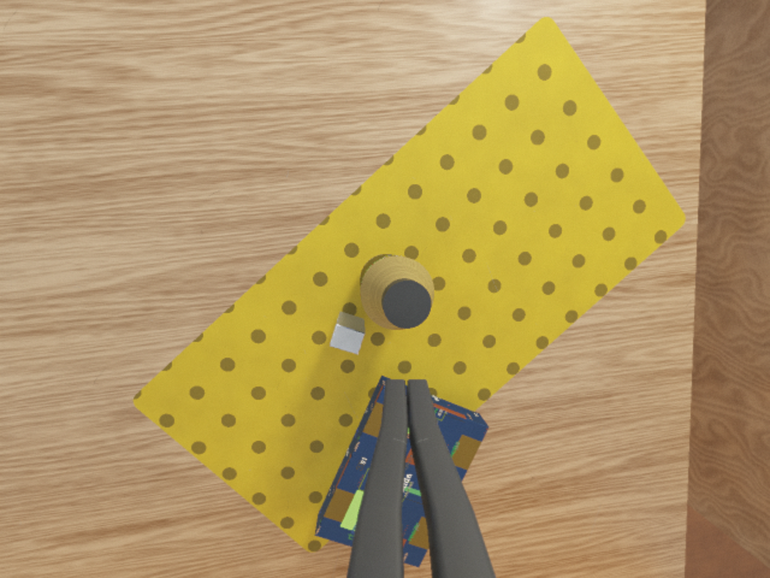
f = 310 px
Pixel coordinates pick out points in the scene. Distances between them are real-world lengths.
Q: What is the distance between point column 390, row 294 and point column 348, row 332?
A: approx. 4.2in
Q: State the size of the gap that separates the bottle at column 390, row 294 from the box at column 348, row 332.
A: approx. 0.8in
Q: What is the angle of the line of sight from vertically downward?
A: approx. 9 deg
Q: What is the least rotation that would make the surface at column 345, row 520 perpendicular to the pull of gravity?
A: approx. 0 deg
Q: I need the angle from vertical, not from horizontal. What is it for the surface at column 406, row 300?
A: approx. 90 deg
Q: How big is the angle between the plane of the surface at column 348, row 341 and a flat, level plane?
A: approx. 0 deg
